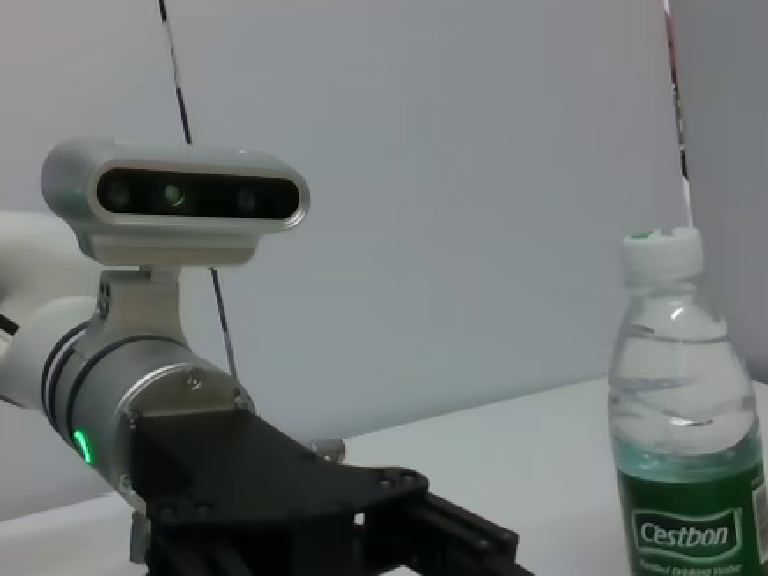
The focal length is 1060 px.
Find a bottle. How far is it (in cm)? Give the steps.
Position in the image: (682, 395)
Opposite edges: (613, 456), (760, 438)
Size in pixels = √((760 - 613)² + (456 - 438)²) = 148 px
Physical size ≈ 5.9 cm
Depth = focal length · physical size / size in pixels = 1060 · 5.9 / 148 = 42.3 cm
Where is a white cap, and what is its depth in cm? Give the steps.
Position in the image: (656, 254)
Opposite edges: (624, 256), (701, 252)
Size in pixels = √((701 - 624)² + (256 - 252)²) = 77 px
Physical size ≈ 3.0 cm
Depth = focal length · physical size / size in pixels = 1060 · 3.0 / 77 = 41.3 cm
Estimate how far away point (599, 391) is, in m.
0.868
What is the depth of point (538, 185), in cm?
87.5
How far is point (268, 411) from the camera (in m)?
0.852
